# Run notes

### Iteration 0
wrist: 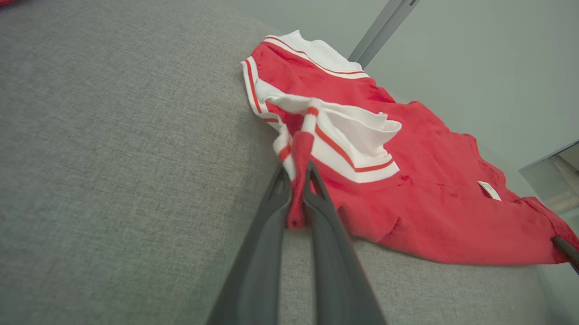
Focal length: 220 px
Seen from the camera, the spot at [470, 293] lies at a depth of 17.9 centimetres.
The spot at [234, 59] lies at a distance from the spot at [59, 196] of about 16.8 centimetres.
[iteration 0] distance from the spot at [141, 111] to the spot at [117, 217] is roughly 6.8 centimetres

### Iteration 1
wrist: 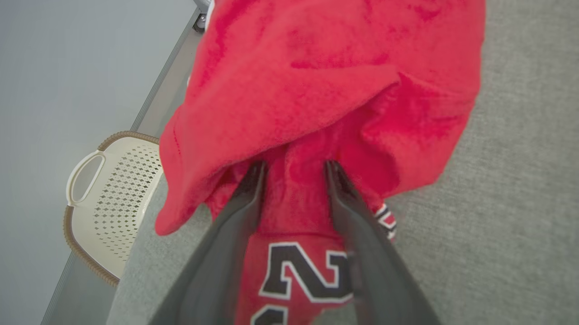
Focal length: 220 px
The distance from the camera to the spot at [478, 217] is 8.1 centimetres.
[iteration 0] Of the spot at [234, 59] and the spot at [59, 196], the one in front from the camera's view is the spot at [59, 196].
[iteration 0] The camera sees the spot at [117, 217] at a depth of 10.3 centimetres.
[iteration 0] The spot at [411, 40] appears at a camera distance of 57.4 centimetres.
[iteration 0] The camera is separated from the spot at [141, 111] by 13.7 centimetres.
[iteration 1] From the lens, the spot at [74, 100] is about 37.3 centimetres away.
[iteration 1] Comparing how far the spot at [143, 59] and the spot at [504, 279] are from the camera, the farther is the spot at [143, 59].
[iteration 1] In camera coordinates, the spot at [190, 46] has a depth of 56.1 centimetres.
